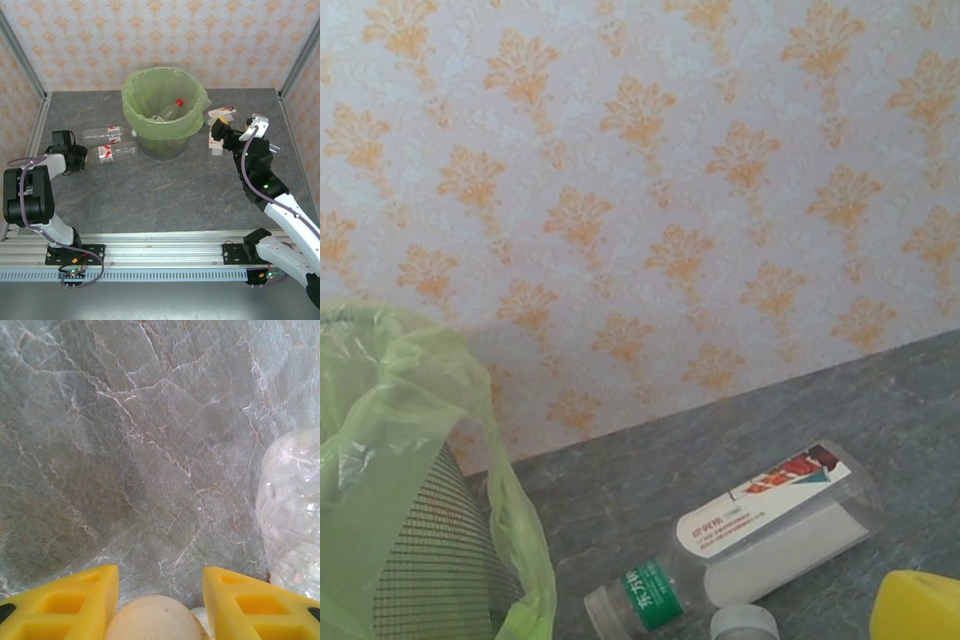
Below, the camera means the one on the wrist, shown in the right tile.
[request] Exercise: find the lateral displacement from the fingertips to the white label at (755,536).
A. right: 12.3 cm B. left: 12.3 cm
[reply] A
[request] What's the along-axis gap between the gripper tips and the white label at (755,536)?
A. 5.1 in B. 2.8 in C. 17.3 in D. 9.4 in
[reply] D
